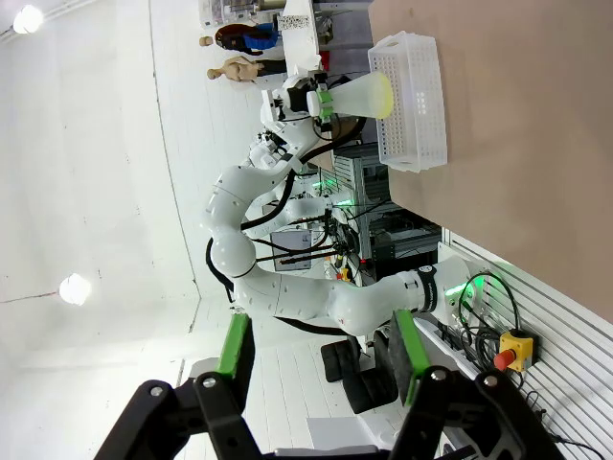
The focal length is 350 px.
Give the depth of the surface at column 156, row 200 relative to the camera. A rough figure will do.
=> ~439 cm.
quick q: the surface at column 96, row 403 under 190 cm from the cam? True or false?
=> False.
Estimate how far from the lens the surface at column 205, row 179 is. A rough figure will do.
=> ~450 cm.
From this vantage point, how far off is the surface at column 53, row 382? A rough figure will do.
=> ~290 cm.
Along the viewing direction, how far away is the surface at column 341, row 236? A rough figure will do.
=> ~219 cm.
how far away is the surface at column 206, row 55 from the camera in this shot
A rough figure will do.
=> ~409 cm.
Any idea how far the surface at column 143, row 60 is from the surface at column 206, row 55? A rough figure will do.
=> ~88 cm.
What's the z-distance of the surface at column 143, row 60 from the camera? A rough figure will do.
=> ~390 cm.
